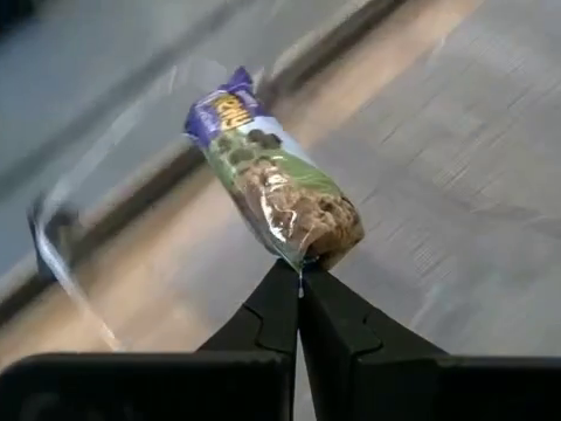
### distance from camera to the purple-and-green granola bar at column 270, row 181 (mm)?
113 millimeters

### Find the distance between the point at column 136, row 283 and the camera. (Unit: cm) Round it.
31 centimeters

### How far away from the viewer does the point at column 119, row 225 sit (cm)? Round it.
33 centimeters

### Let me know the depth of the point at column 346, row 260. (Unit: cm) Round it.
28 centimeters

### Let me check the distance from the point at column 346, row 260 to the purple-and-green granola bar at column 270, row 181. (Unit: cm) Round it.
18 centimeters

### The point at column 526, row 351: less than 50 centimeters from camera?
yes

